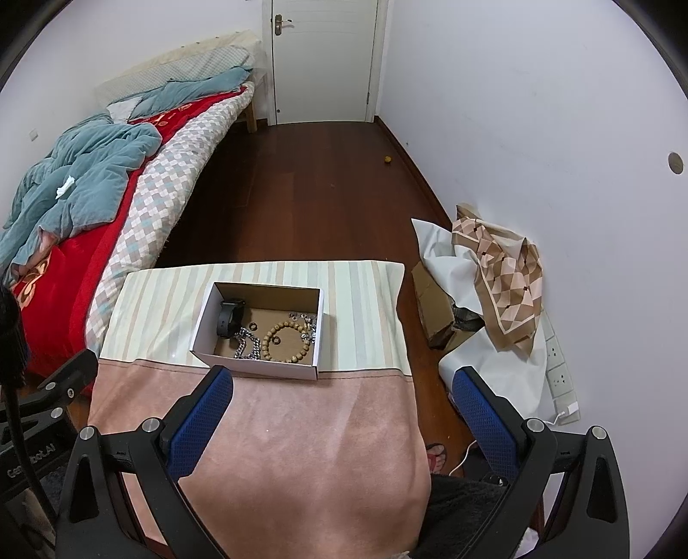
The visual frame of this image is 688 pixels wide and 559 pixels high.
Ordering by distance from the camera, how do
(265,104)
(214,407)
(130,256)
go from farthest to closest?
(265,104) → (130,256) → (214,407)

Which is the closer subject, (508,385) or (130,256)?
(130,256)

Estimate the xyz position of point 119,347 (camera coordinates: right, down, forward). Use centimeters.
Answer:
(-43.0, 10.6, 36.8)

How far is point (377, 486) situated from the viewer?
0.292m

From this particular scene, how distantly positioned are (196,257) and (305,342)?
0.918m

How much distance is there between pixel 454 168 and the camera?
3.391ft

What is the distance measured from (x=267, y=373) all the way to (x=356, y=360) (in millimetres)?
137

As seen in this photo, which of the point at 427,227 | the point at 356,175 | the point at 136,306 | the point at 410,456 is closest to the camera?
the point at 410,456

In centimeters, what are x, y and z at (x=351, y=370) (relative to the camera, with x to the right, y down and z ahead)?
(1.3, 11.9, 39.1)

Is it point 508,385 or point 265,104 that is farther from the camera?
point 265,104

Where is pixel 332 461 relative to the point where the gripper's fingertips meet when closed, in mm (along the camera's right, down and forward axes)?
(-14, 197, 184)

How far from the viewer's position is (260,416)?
1.122 feet

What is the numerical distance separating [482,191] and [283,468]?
3.469 feet

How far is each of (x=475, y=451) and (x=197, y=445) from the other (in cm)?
90.0

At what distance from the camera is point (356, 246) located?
1147mm

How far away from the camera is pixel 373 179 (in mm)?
1456

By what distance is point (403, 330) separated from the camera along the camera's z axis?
92.7 cm

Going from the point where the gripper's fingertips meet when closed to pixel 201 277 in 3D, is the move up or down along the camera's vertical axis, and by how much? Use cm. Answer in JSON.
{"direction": "up", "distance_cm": 6.5}

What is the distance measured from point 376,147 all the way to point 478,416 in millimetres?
1973

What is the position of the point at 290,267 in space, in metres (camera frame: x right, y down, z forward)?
(-0.097, -0.047, 0.495)

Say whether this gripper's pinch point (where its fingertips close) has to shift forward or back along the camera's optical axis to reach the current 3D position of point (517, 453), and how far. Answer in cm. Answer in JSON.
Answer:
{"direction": "back", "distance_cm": 7.3}

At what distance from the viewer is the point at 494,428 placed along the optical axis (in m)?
0.071

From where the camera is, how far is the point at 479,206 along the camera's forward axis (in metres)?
0.910

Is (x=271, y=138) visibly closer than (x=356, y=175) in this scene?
No

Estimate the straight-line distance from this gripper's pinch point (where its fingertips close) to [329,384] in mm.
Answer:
268

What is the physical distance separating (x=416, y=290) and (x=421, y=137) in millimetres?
979

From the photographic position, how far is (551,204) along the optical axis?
54.1 centimetres
